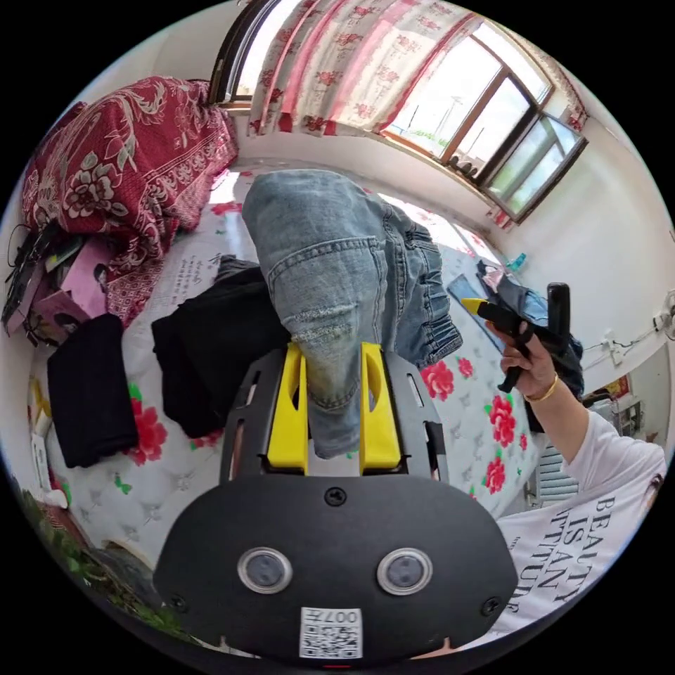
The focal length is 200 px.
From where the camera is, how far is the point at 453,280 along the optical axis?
34.69 inches

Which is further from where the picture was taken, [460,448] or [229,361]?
[460,448]

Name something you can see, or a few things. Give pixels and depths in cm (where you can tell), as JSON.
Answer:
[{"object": "flowered bed", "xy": [486, 394], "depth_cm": 61.8}, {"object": "folded light blue jeans", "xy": [338, 281]}]

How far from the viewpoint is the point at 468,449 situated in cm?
49.5

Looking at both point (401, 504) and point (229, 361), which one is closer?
point (401, 504)

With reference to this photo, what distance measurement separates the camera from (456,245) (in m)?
1.183

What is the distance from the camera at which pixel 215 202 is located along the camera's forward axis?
63.0cm

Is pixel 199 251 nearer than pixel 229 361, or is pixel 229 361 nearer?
pixel 229 361

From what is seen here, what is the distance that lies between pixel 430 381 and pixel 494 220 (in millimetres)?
2396

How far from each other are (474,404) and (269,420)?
730 millimetres

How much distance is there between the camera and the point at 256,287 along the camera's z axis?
0.999ft

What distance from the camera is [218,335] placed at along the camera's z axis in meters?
0.264

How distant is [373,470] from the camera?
6.2 cm

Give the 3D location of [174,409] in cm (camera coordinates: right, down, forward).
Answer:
(-27.0, 10.8, 24.3)

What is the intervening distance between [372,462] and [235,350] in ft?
0.866

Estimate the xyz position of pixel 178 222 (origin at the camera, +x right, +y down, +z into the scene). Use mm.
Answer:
(-516, -386, 435)

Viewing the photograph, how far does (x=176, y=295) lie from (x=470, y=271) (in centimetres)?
145.1

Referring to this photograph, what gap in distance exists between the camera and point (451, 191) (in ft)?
4.369
